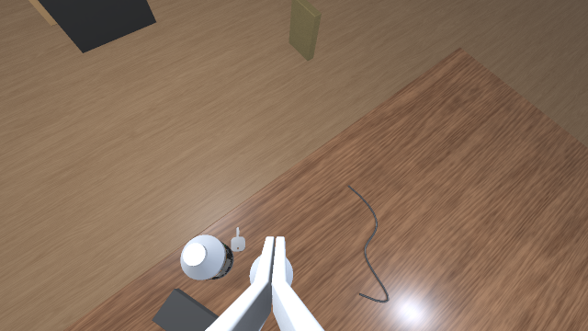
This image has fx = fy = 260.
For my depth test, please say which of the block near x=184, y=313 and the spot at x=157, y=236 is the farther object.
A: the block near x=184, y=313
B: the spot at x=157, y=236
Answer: B
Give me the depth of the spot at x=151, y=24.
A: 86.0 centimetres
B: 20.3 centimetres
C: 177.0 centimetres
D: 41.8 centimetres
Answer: C
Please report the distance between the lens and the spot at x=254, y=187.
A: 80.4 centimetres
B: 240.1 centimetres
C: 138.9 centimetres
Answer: C
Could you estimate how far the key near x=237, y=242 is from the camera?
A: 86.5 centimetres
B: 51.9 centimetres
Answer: B
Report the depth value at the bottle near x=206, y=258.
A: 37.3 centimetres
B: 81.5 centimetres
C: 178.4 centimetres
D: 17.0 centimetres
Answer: A
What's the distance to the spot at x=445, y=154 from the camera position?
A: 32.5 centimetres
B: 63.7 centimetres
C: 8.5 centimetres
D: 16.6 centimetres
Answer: B
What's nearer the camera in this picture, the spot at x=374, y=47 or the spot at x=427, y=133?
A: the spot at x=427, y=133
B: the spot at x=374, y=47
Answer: A
